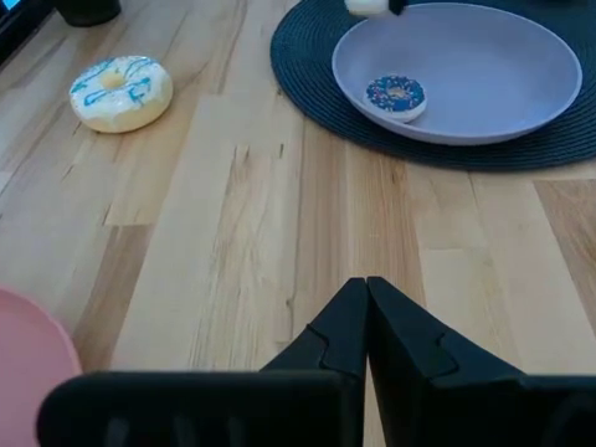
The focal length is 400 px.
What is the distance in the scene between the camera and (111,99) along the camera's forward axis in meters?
0.334

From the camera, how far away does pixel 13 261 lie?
27.7 cm

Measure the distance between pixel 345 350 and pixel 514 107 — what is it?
1.040 feet

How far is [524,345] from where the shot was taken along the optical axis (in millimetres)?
202

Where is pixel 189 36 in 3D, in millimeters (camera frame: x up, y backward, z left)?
(204, -450, 117)

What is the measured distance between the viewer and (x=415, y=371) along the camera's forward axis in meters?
0.061

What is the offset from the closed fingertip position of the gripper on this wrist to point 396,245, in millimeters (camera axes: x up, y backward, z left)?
(7, -143, -43)

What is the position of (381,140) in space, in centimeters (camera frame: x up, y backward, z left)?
(6.4, -30.7, -6.5)

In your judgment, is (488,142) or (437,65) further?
(437,65)

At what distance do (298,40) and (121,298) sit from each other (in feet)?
0.998

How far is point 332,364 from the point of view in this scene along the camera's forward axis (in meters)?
0.061

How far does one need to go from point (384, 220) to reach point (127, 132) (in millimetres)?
232

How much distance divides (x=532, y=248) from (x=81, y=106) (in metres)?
0.352

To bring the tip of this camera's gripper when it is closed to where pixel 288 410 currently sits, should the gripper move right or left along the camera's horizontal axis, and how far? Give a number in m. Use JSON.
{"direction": "left", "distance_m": 0.020}

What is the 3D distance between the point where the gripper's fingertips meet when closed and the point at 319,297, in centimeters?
12.9

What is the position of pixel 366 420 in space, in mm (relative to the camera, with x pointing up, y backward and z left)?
(-95, -190, -33)

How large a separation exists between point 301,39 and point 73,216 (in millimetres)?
272

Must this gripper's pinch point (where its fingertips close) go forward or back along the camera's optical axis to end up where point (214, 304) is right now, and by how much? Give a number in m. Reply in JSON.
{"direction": "forward", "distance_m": 0.131}

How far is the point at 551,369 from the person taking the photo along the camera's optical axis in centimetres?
19.3

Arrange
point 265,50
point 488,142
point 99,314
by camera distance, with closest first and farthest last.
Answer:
point 99,314 → point 488,142 → point 265,50

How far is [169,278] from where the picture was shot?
0.254 metres

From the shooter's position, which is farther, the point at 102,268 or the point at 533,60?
the point at 533,60

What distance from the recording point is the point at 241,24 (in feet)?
1.498

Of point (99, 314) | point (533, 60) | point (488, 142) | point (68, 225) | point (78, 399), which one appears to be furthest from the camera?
point (533, 60)

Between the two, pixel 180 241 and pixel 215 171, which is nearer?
pixel 180 241

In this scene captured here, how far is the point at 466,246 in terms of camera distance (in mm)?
244

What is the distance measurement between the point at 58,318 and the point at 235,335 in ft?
0.350
